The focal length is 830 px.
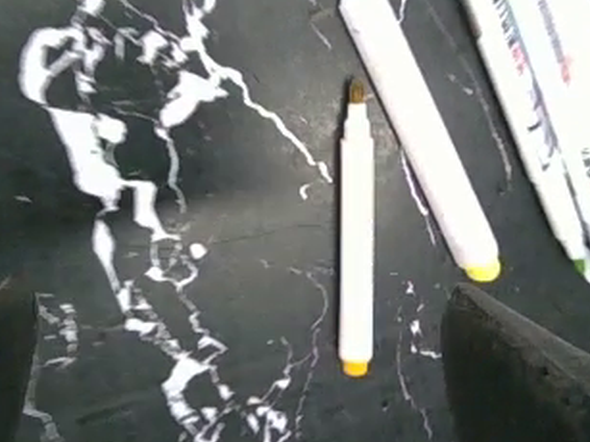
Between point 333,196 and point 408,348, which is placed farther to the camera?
point 408,348

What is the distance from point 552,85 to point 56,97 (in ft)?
0.45

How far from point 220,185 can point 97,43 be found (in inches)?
2.04

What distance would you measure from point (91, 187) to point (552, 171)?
132 millimetres

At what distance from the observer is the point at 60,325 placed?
0.783ft

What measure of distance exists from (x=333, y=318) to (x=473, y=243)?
0.155 ft

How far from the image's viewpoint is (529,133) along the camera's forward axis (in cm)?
24.1

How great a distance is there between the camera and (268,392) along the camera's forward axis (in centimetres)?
25.9

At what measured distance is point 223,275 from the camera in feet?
0.80

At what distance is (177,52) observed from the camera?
0.727 feet

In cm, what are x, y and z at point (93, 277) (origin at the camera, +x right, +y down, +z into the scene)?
(-5.8, 1.6, 23.6)

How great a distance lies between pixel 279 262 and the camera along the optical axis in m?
0.25

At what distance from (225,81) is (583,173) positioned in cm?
10.7

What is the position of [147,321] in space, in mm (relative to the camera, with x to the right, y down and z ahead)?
(-44, 30, 244)

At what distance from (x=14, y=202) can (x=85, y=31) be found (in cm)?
5.1

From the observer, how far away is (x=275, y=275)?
24.7 centimetres

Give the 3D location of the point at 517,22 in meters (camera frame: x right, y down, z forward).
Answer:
(0.061, -0.055, 0.231)

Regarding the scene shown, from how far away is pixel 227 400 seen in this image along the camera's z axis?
10.12 inches

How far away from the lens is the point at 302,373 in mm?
259
